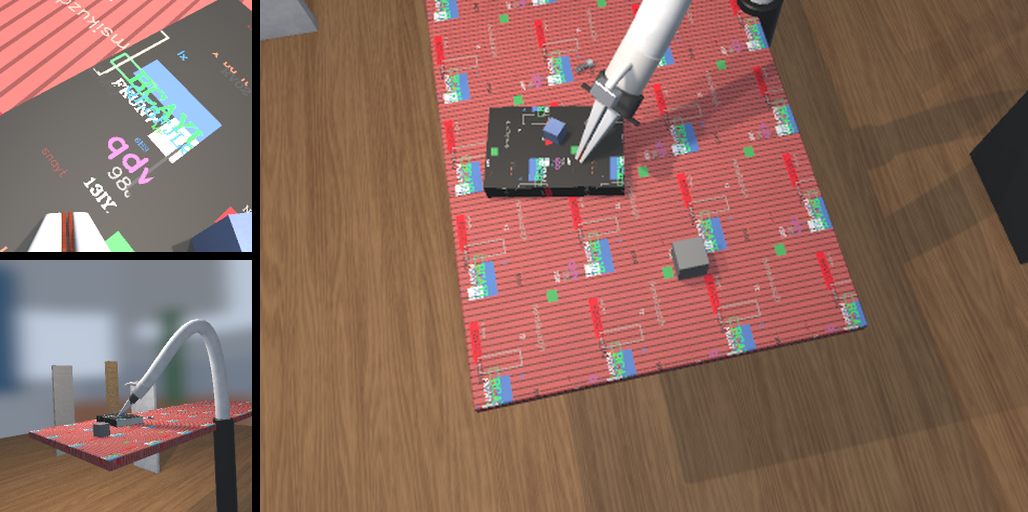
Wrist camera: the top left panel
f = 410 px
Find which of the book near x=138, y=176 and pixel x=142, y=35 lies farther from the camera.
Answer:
Pixel x=142, y=35, it's more distant.
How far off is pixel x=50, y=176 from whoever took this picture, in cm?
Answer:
I'd say 15 cm.
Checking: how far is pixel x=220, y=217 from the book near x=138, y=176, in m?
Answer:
Roughly 0.03 m in a straight line.
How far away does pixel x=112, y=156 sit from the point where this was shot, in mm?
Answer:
Close to 160 mm.
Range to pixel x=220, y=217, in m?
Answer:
The camera is 0.16 m from pixel x=220, y=217.
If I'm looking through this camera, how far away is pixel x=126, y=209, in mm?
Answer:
I'd estimate 150 mm.
